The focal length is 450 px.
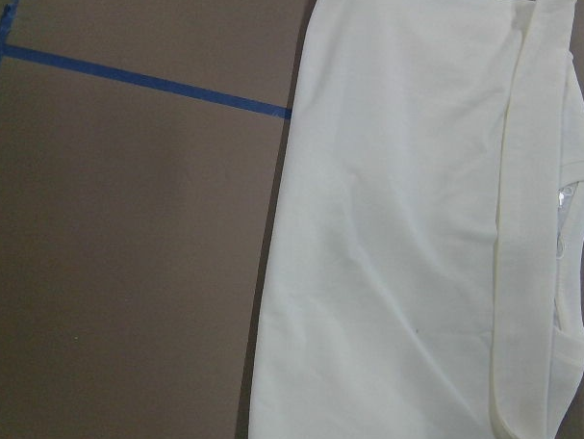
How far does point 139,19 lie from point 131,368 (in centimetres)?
29.0

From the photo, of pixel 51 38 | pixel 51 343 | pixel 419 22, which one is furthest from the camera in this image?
pixel 419 22

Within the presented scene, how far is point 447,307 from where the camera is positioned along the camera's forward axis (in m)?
0.40

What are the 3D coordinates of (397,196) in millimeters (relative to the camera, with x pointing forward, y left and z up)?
(404, -96, 20)

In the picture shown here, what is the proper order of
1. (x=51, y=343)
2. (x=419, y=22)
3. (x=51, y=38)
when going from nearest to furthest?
(x=51, y=343) → (x=51, y=38) → (x=419, y=22)

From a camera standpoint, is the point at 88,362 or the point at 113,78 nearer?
the point at 88,362

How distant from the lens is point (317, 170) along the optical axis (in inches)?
15.44

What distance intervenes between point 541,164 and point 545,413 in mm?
231

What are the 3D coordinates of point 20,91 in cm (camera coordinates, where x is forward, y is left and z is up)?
(36.2, 21.9, 10.3)

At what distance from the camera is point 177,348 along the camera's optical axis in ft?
1.18

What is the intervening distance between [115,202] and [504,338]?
0.36 m

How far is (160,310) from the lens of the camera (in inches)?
14.20

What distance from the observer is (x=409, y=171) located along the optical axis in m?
0.41

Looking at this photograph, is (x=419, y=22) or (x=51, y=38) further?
(x=419, y=22)

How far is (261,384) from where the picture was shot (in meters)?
0.36

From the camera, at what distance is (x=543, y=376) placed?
40.2 cm

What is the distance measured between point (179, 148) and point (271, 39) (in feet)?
0.43

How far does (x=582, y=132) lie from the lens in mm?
451

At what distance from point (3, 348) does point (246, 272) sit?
0.19 m

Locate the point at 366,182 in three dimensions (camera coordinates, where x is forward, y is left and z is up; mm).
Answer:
(400, -66, 33)

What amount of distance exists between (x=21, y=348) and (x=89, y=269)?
7.6cm

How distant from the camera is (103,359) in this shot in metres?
0.35
